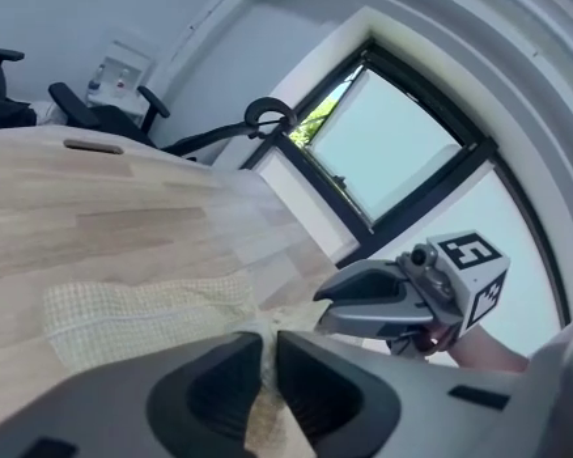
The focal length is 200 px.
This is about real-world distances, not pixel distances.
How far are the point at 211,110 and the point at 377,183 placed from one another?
116.7 cm

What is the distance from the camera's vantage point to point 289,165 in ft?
4.035

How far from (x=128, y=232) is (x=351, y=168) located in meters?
1.383

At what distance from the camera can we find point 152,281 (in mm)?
207

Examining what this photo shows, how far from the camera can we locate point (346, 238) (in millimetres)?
1150

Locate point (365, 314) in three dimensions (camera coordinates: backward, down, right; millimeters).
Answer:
(-151, 70, 66)

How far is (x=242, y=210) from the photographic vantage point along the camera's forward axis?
1.708 ft

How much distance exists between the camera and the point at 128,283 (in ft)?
0.594

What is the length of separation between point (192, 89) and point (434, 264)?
1.571 meters

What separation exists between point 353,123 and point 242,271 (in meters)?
1.305

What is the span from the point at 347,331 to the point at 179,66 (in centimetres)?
153.9

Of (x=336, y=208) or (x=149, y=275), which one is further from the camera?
(x=336, y=208)

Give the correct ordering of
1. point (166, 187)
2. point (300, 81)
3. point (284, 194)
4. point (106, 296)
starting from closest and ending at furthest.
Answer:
1. point (106, 296)
2. point (166, 187)
3. point (300, 81)
4. point (284, 194)

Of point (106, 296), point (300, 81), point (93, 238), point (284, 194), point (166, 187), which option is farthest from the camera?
point (284, 194)

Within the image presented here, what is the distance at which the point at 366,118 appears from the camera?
1174 millimetres

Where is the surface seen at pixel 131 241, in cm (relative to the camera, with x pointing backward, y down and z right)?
(-21.7, 1.5, -20.6)

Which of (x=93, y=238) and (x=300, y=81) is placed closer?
(x=93, y=238)

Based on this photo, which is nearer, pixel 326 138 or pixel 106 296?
pixel 106 296

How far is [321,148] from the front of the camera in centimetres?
142.6

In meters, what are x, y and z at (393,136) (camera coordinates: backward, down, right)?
(-1.118, -0.577, 0.674)

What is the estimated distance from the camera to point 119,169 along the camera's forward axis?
0.273 meters

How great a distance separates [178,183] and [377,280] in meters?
0.405

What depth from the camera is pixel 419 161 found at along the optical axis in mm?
1066
